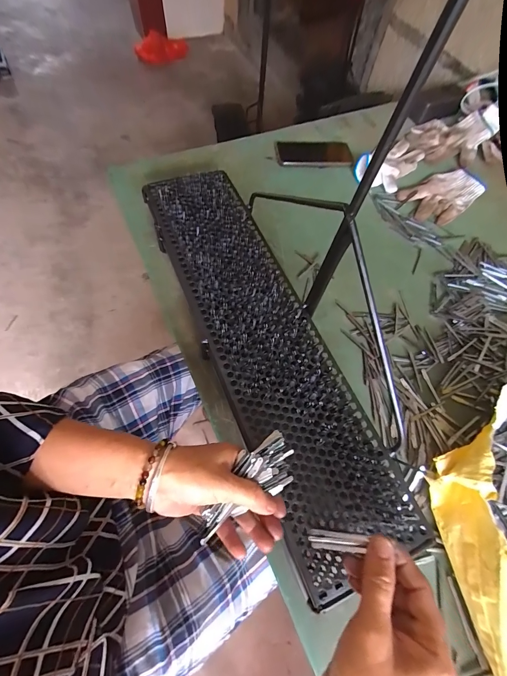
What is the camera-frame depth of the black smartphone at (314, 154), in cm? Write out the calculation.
Edges: (275, 154), (352, 155)
True size parallel to the image plane ≈ 16.6 cm
Size in the image = sqrt((352 - 275)^2 + (155 - 154)^2) = 77 px
Focal length ≈ 310 px
Depth = focal length * true size / size in the image = 310 * 16.6 / 77 = 66.8 cm
